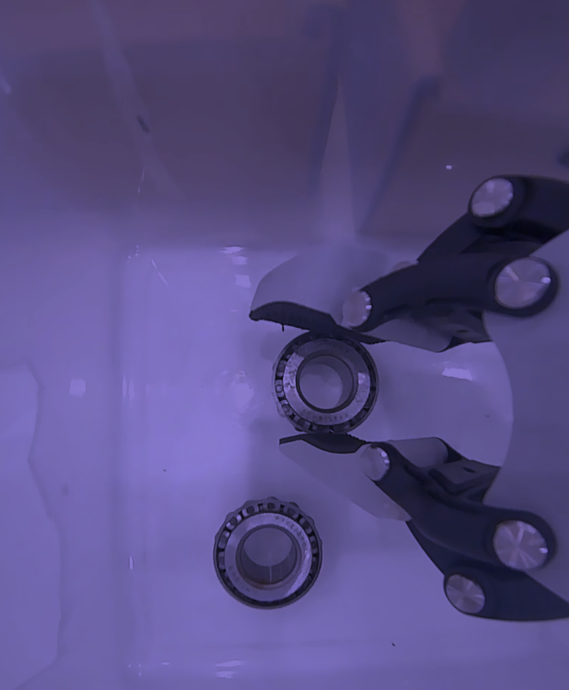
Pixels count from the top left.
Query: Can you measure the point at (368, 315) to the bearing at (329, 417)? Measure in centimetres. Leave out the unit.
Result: 4.0
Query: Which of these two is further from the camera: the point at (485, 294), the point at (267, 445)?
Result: point at (267, 445)
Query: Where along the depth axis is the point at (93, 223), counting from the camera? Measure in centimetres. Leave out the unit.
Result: 13.4
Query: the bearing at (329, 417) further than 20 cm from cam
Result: no
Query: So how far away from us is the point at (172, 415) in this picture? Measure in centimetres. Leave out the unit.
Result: 13.3
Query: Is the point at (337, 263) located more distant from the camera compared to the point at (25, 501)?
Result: no
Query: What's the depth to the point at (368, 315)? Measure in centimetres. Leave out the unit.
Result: 8.6
